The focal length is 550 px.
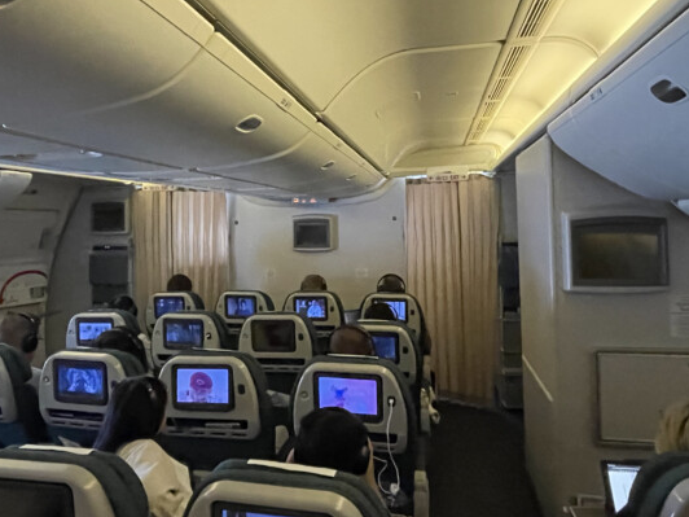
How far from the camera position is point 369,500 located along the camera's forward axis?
1.75m

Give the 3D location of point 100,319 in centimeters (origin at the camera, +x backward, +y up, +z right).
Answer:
(-585, -63, -267)

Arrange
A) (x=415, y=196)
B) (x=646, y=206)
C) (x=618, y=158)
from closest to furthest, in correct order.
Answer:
(x=618, y=158) < (x=646, y=206) < (x=415, y=196)

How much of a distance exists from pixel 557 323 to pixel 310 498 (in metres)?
2.81

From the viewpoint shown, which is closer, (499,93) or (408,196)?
(499,93)

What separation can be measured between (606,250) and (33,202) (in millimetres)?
7592

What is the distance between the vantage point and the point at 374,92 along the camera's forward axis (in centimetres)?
330

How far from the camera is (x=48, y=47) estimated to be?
132 cm

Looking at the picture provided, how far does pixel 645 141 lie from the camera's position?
263 cm

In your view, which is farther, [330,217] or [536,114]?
[330,217]

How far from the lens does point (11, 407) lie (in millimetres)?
3925

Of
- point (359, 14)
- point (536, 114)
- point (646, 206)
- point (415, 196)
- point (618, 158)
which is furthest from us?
point (415, 196)

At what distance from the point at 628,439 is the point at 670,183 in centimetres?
189

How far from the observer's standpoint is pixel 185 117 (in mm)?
2317

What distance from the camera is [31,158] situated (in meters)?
3.87

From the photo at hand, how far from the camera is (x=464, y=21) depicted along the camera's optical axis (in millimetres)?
2281

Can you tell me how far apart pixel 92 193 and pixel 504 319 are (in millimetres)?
6697

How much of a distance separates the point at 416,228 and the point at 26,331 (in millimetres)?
5269

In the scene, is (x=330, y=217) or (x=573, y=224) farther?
(x=330, y=217)

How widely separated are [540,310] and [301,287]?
4153 mm

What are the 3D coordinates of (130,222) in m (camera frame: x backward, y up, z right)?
(-8.86, 0.64, -3.59)

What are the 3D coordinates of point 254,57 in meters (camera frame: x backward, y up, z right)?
(-1.93, 0.74, -0.34)

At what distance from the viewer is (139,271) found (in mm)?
8954
